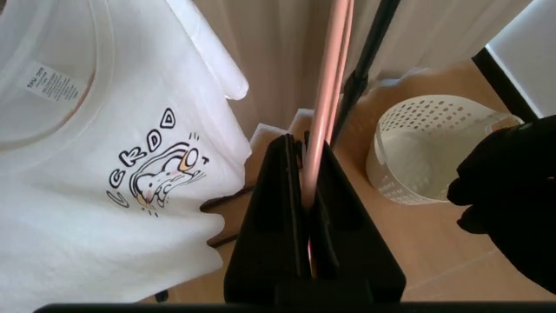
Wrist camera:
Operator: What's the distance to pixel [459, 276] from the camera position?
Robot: 109.1 centimetres
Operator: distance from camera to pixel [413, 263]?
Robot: 111.3 centimetres
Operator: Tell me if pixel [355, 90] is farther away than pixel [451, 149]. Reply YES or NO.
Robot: NO
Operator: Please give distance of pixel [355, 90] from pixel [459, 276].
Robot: 104.2 centimetres
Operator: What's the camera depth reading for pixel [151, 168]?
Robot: 43.9 centimetres
